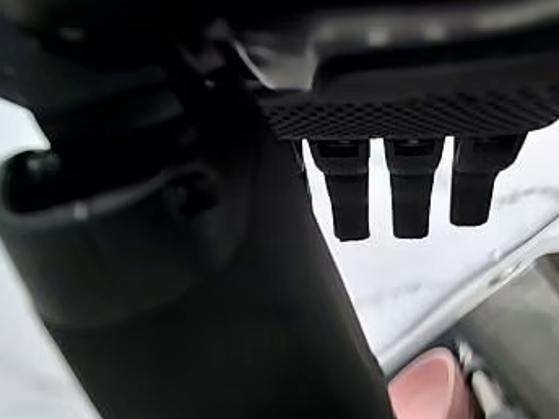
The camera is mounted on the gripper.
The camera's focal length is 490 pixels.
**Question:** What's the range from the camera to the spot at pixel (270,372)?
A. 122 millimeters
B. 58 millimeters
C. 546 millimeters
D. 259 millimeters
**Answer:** B

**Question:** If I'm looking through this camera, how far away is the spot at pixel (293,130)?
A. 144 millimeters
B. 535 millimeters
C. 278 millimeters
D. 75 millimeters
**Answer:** D

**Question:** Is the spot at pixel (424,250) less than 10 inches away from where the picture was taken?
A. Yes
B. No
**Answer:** B

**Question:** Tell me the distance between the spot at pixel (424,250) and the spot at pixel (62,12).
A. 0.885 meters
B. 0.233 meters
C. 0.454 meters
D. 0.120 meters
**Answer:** C

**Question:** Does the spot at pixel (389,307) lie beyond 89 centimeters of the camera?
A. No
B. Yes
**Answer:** A

